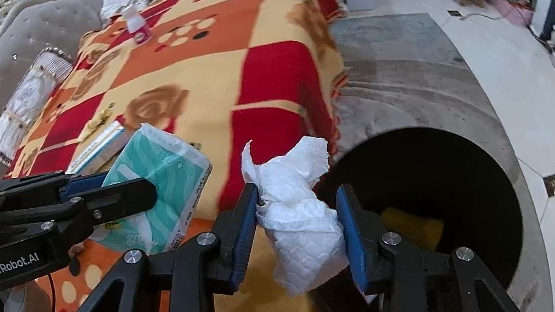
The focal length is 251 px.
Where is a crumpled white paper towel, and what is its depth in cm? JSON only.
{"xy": [296, 205], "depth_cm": 9.6}
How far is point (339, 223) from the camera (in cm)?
9.9
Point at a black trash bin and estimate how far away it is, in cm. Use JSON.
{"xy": [433, 164], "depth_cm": 23.9}
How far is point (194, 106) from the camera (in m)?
0.303
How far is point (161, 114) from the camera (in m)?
0.312
